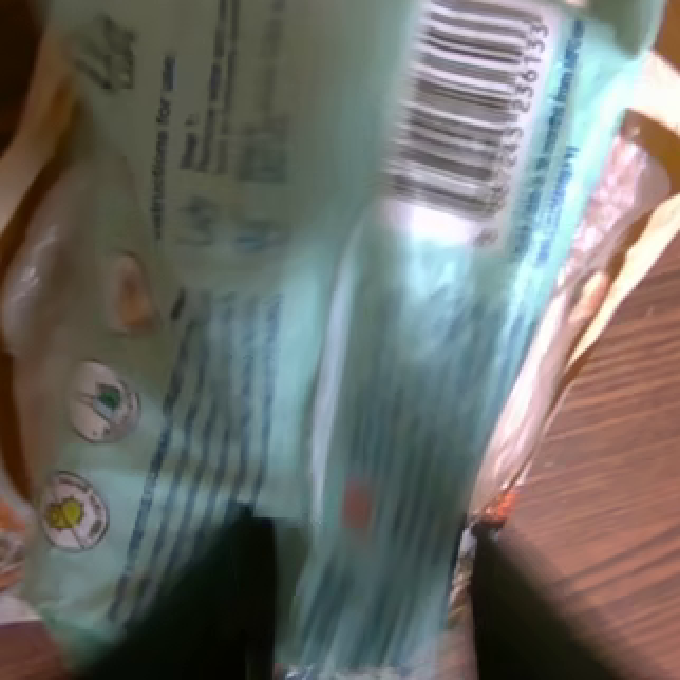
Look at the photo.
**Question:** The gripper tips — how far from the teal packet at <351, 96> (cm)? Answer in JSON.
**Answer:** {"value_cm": 6.0}

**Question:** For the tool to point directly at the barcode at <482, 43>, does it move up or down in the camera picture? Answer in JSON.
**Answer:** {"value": "up"}

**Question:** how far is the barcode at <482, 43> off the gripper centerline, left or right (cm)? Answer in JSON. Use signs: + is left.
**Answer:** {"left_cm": -1.5}

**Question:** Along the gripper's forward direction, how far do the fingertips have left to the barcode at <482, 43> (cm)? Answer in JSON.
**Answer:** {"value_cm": 1.6}

